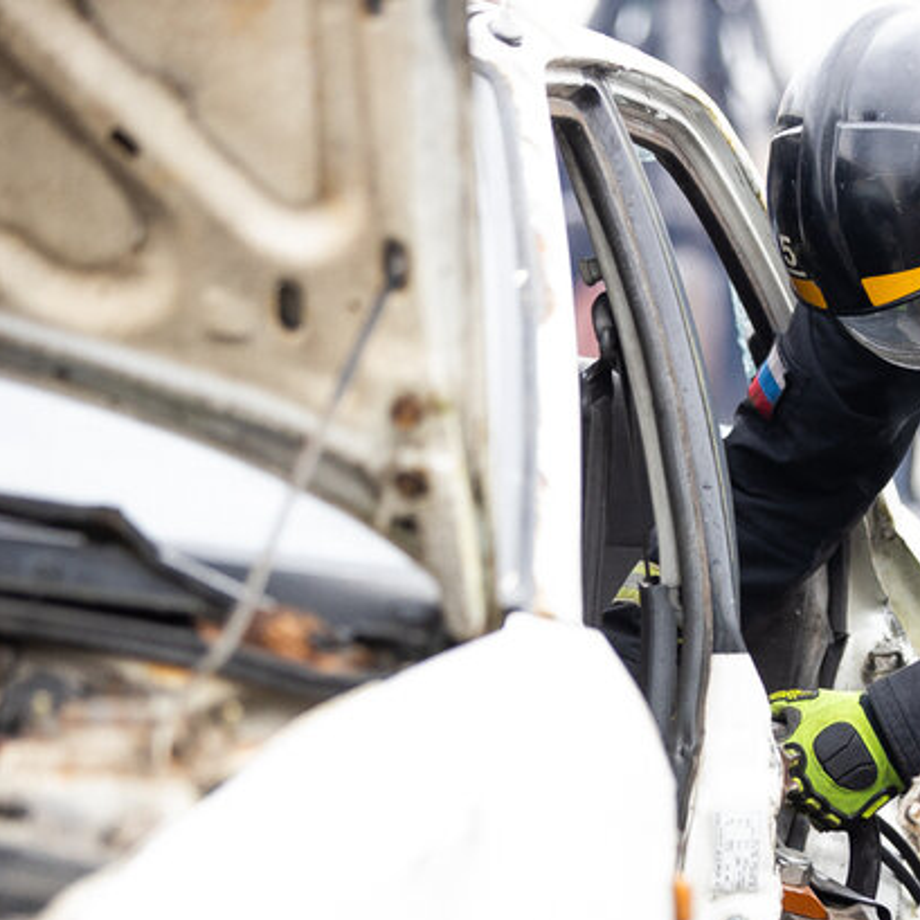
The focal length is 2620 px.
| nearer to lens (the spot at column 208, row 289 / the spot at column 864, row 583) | spot at column 208, row 289 |
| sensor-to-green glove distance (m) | 2.30 |
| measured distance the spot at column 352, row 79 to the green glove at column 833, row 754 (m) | 0.80 |
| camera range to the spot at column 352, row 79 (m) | 1.77 |
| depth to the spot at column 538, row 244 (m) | 2.03 |
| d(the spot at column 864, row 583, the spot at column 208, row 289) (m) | 1.16 |
